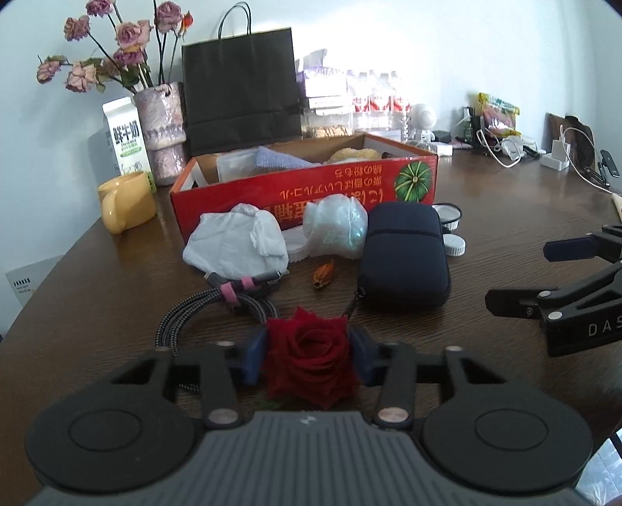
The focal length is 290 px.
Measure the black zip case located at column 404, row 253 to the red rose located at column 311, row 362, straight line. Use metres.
0.127
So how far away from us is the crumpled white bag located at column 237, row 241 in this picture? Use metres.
0.265
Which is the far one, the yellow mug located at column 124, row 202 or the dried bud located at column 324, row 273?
yellow mug
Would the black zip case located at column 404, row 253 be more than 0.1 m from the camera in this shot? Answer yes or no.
Yes
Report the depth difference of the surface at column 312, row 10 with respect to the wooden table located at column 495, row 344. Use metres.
0.387
